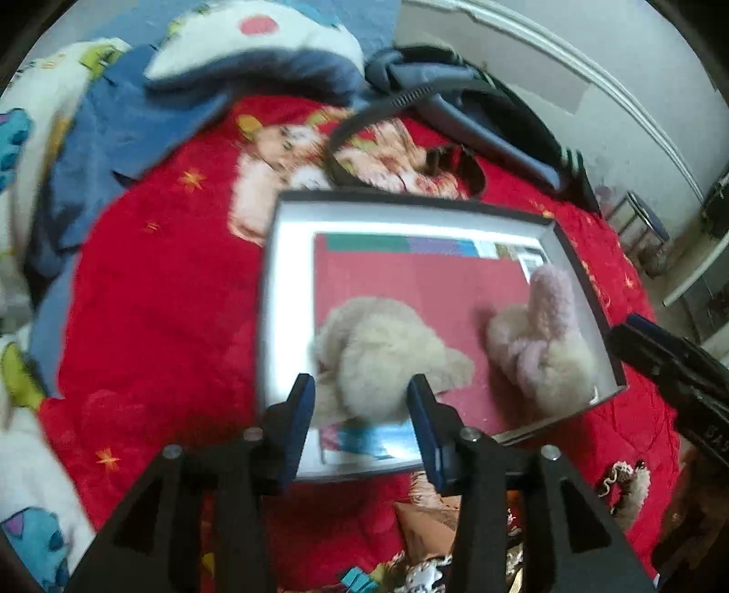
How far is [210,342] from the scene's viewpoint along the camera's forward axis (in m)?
0.170

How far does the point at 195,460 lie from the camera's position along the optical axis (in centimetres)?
6.5

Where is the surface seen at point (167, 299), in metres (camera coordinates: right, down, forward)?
(-0.147, -0.005, 0.177)

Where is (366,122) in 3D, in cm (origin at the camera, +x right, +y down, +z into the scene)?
(0.8, -24.6, 31.9)

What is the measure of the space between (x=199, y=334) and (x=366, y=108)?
349mm

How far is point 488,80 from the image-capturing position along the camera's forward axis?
12.77 inches

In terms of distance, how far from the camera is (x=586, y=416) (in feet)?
0.572

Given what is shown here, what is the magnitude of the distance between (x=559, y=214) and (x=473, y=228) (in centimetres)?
20.1

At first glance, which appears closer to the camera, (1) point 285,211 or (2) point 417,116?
(1) point 285,211

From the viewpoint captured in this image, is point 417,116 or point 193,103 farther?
point 417,116

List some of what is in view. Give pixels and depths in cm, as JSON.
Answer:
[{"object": "shallow box", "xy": [292, 319], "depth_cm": 18.6}, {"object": "cream plush toy", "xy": [387, 361], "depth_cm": 13.3}, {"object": "red book", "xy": [410, 283], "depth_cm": 21.4}]

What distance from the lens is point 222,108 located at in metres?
0.272

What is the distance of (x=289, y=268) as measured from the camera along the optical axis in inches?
8.06

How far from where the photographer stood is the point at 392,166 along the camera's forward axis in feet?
0.972

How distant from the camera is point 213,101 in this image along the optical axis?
0.252m

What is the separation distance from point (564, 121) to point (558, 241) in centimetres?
79.6

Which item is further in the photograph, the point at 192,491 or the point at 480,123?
the point at 480,123

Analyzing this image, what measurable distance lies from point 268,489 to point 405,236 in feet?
0.710
